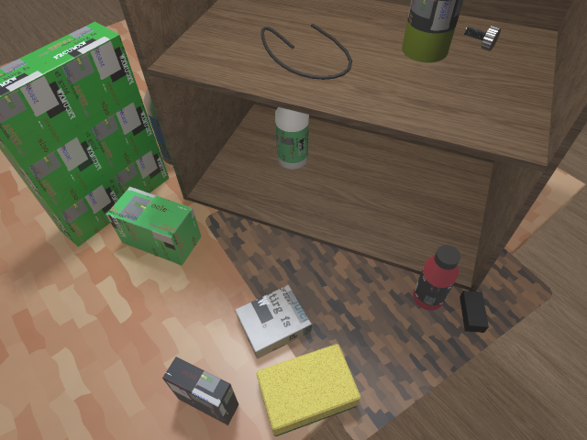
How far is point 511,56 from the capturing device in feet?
1.881

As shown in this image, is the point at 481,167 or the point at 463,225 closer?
the point at 463,225

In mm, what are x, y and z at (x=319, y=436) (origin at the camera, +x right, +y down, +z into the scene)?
(83, 690, 1401)

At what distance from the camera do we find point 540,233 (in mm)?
1873

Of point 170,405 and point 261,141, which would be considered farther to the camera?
point 261,141

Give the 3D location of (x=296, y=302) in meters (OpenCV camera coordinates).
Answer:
(0.004, 0.116, 0.624)

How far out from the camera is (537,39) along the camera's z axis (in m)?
0.596

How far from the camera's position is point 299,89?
537 millimetres

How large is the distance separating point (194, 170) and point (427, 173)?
416mm

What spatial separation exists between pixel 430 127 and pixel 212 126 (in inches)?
16.52

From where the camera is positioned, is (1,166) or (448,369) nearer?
(448,369)

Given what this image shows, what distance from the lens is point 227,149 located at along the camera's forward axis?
33.12 inches

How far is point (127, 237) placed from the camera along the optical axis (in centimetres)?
69.8

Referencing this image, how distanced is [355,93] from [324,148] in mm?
309

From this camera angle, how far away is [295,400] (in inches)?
20.92

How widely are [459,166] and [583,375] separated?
1.166 meters

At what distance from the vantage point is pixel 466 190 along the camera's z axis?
0.771 m
